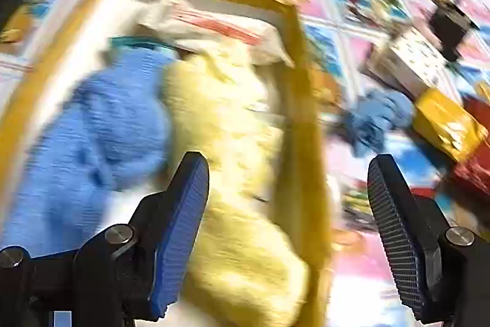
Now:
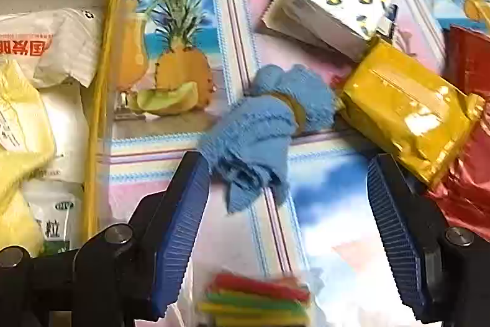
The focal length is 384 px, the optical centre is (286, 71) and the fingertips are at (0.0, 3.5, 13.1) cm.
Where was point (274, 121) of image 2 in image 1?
[389, 111]
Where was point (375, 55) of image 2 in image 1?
[432, 93]
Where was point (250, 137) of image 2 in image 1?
[378, 115]
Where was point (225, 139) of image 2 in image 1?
[366, 111]
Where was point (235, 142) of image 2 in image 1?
[369, 116]
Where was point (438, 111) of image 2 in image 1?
[464, 127]
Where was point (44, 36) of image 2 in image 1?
[256, 35]
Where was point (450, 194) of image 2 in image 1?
[468, 171]
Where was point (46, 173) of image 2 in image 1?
[256, 110]
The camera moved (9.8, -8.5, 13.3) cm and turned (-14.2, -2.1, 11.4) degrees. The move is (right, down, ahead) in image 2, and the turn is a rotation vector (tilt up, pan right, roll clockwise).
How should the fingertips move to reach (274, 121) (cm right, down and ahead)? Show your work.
Same point in image 1: (389, 111)
Lens distortion: small
Corrected for the turn = (389, 111) rotated by (14.2, 2.1, -11.4) degrees = (402, -7)
Parallax in x = 402 - 274 = 128 px
Pixels from centre = 402 - 286 = 116 px
Depth = (focal length · move right - pixels from centre · move ahead) / parallax = (384 · 9.8 - 116 · 13.3) / 128 = (3763.2 - 1542.8) / 128 = 2220.4 / 128 = 17.3 cm
Right of the camera = (x - centre x) · depth / focal length = (274 - 286) · 17.3 / 384 = -0.5 cm
Down from the camera = (y - centre y) · depth / focal length = (121 - 71) · 17.3 / 384 = 2.3 cm
From the fingertips = (right, down, depth) - fingertips = (-0.5, 2.3, 17.3) - (0.0, 3.5, 13.1) = (-0.5, -1.2, 4.2) cm
Between the fingers? no
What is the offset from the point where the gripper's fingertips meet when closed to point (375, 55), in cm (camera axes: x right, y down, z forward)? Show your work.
Same point in image 1: (432, 93)
Lens distortion: small
Corrected for the turn = (432, 93) rotated by (14.2, 2.1, -11.4) degrees = (444, -35)
Parallax in y = -35 - 55 = -90 px
Pixels from centre = -35 - 71 = -106 px
Depth = (focal length · move down - pixels from centre · move ahead) / parallax = (384 · (-8.5) - (-106) · 13.3) / (-90) = (-3264 - (-1409.8)) / (-90) = -1854.2 / (-90) = 20.6 cm
Right of the camera = (x - centre x) · depth / focal length = (375 - 286) · 20.6 / 384 = 4.8 cm
Down from the camera = (y - centre y) · depth / focal length = (55 - 71) · 20.6 / 384 = -0.9 cm
From the fingertips = (right, down, depth) - fingertips = (4.8, -0.9, 20.6) - (0.0, 3.5, 13.1) = (4.8, -4.4, 7.5) cm
Between the fingers? no
